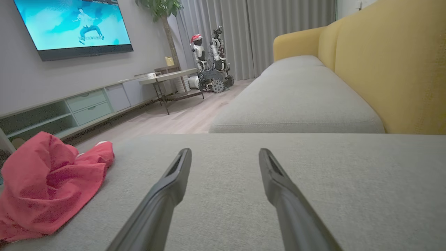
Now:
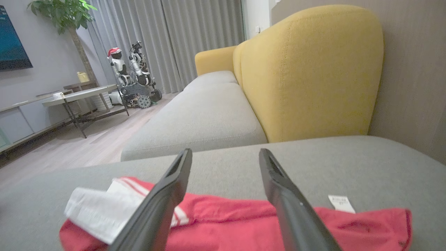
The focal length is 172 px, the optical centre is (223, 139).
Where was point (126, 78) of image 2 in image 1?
[204, 64]
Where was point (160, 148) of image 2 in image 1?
[251, 126]
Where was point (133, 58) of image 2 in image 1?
[213, 43]
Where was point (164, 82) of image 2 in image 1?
[238, 68]
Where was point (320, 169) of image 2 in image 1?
out of view
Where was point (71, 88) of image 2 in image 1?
[160, 70]
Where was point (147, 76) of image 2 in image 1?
[224, 61]
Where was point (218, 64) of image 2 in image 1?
[300, 48]
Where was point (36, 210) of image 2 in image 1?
[148, 163]
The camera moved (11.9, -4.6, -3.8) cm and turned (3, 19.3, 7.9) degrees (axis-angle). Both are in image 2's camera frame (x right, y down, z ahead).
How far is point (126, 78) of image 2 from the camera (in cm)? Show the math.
In image 1: (204, 64)
Lens distortion: small
Corrected for the turn = (204, 64) rotated by (-3, -19.3, -7.9) degrees = (131, 75)
Disparity in x = 131 - 126 = 5 px, too small to triangulate
Depth by eye: about 326.2 cm
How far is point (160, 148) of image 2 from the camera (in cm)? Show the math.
In image 1: (251, 126)
Lens distortion: small
Corrected for the turn = (251, 126) rotated by (-3, -19.3, -7.9) degrees = (191, 135)
Disparity in x = 191 - 160 = 31 px
Pixels from centre = 191 - 223 = -32 px
Depth = (focal length * move right - pixels from centre * move ahead) / disparity = (172 * 11.9 - (-32) * (-3.8)) / 31 = (2046.8 - 121.6) / 31 = 1925.2 / 31 = 62.1 cm
